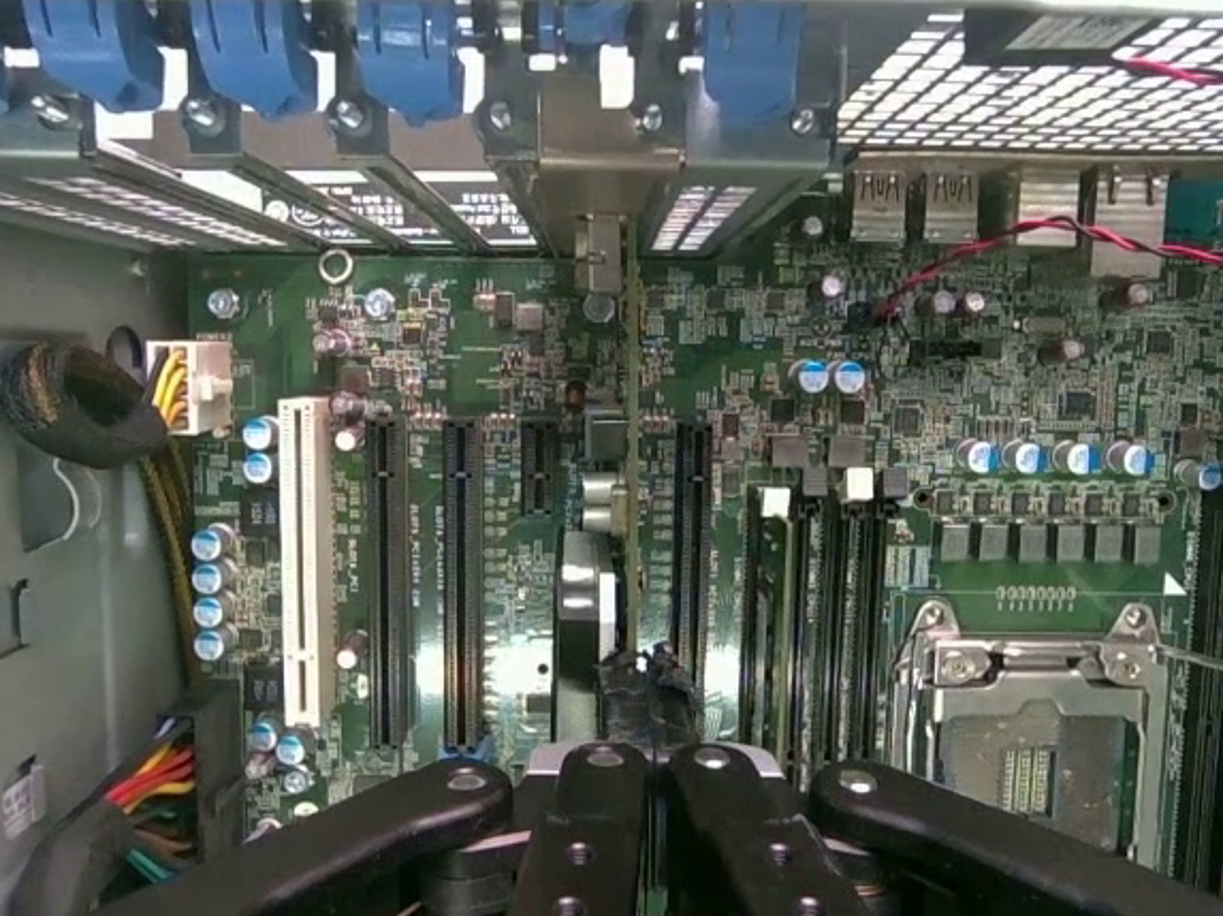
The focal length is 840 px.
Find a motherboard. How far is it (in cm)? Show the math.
Location: (903, 537)
Edges: (198, 501), (1198, 543)
Size in pixels = sqrt((1198 - 198)**2 + (543 - 501)**2) = 1001 px
Actual size ~ 27.3 cm
Distance = focal length * actual size / size in pixels = 840 * 27.3 / 1001 = 22.9 cm
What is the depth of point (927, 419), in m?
0.225
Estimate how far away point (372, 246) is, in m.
0.218
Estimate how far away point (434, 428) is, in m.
0.226
